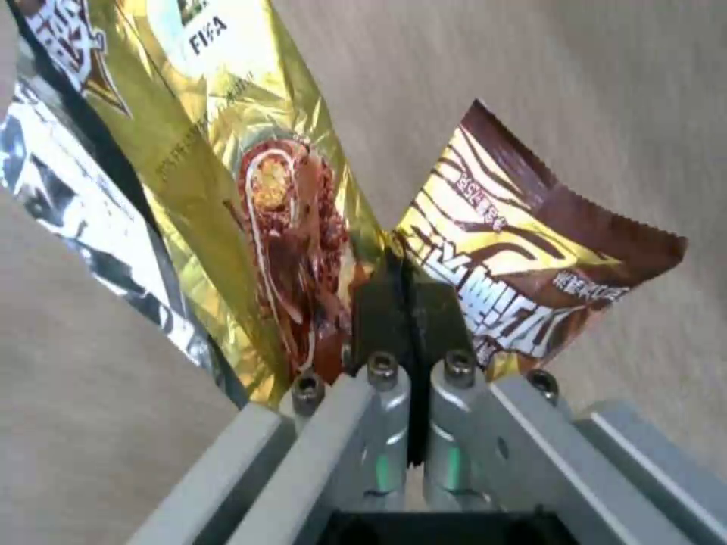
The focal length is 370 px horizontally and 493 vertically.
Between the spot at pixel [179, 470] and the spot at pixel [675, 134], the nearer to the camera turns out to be the spot at pixel [179, 470].
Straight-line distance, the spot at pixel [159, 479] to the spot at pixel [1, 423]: 7.8 centimetres.
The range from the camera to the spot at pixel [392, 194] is 21.8 centimetres.
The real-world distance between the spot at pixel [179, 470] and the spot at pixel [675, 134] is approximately 33.3 centimetres.
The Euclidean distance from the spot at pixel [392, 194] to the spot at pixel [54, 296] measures 18.9 centimetres.
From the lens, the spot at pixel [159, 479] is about 18.9 centimetres away.
